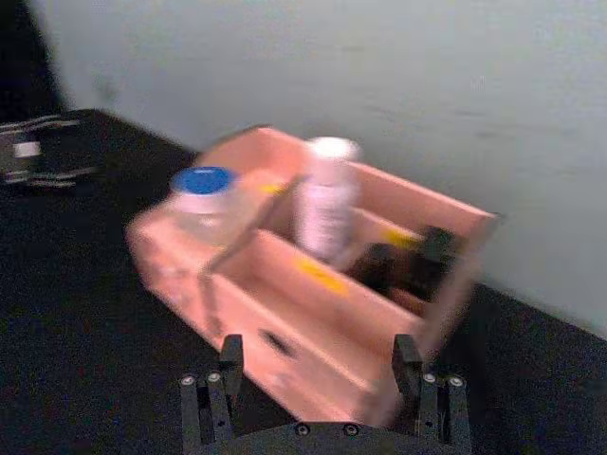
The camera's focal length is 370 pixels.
Q1. Is the camera closer to the point at (x=20, y=57) than to the point at (x=535, y=407)? Answer yes or no.
A1. No

Q2. between the point at (x=600, y=100) and the point at (x=262, y=207) which is further from camera
A2. The point at (x=262, y=207)

Q3. Work out how far the point at (x=101, y=427) is from the camera's viewpoint. (in cm) Round it.
A3. 30 cm

Q4. Does the camera see the point at (x=243, y=221) from a shorter distance than the point at (x=253, y=410)? Answer yes or no.
A4. No

Q5. Distance of the point at (x=20, y=57) relative to the point at (x=535, y=407) (cm)? Round it.
A5. 112 cm

Q6. How far from the point at (x=101, y=427) is the point at (x=243, y=221) (cm)? Round it.
A6. 21 cm

